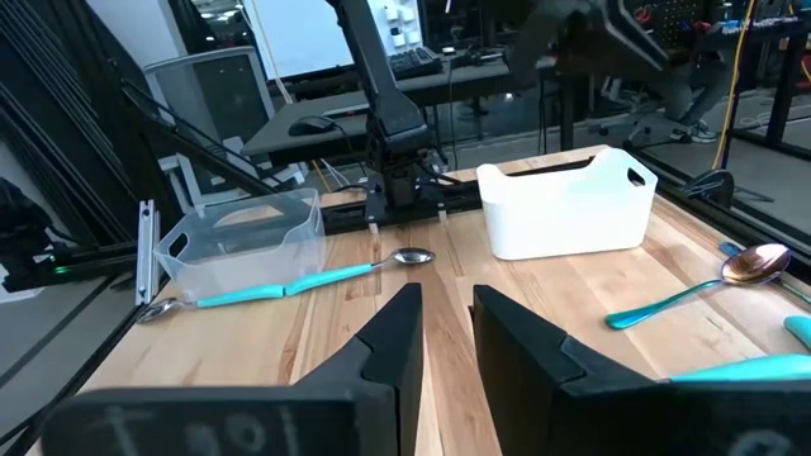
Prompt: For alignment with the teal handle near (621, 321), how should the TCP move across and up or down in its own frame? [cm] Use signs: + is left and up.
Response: -18.1, -15.8

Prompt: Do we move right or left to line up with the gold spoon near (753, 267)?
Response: right

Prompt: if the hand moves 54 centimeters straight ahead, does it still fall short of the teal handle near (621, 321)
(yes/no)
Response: No.

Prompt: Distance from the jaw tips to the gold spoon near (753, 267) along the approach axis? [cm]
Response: 25.8

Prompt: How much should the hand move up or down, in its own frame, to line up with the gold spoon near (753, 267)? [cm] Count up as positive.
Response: -11.9

